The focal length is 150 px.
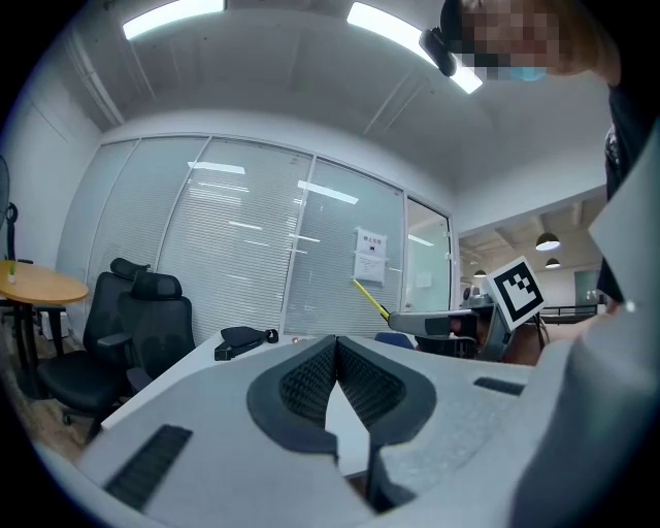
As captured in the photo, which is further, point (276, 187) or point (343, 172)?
point (343, 172)

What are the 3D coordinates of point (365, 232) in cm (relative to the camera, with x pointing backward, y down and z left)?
(-138.5, -26.9, -30.5)

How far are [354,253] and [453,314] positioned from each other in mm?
1197

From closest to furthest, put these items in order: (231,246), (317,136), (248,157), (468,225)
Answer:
(231,246) → (248,157) → (317,136) → (468,225)

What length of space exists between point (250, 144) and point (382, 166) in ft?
4.632

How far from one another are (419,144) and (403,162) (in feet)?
2.184

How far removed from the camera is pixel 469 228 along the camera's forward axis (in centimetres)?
171.7

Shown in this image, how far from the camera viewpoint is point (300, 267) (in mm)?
1177

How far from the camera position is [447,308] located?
1.692 meters

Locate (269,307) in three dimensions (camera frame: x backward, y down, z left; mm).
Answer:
(-1064, 334, 453)

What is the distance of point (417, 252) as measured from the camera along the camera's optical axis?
161.2cm

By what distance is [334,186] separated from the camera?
4.476ft

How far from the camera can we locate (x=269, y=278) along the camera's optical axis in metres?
1.092

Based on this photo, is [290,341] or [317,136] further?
[317,136]

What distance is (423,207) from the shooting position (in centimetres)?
177.0

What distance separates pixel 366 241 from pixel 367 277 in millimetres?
325

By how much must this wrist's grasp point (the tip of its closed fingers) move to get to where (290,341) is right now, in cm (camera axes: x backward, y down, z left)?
(-83.4, 47.5, 28.3)

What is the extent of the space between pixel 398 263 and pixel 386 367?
1541 millimetres

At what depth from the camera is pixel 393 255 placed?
57.47 inches

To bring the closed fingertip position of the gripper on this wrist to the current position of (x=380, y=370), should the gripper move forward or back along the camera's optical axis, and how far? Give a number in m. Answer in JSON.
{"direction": "back", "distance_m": 0.045}

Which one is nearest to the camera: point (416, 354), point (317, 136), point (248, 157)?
point (416, 354)

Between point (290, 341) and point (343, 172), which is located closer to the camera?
point (290, 341)

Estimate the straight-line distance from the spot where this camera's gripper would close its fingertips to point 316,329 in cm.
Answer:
114.8

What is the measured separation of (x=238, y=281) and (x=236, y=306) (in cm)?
18.6

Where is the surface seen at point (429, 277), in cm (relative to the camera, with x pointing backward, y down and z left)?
(-163.8, 18.6, -113.5)

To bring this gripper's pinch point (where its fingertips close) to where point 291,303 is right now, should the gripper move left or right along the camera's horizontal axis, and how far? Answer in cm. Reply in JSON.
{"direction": "left", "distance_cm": 31.2}

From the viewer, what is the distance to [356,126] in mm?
1566
